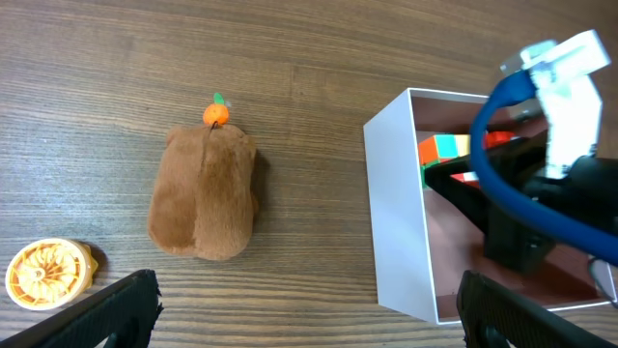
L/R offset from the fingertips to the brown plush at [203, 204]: 70 mm to the left
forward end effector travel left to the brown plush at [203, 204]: 106 mm
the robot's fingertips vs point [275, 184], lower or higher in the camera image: lower
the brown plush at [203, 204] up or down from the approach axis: down
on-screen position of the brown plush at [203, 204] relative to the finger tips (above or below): above
